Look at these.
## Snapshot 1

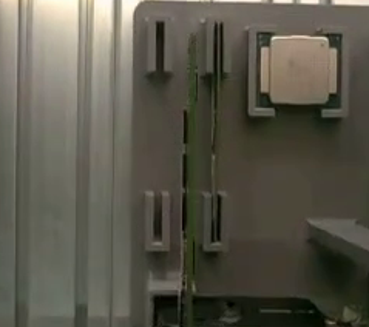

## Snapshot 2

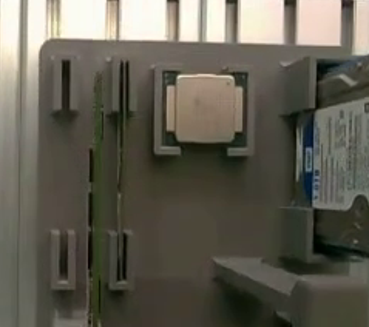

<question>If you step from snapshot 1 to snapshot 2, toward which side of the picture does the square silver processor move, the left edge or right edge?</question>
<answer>Left edge</answer>
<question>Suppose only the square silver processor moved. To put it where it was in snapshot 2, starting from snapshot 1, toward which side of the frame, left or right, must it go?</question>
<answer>Left</answer>
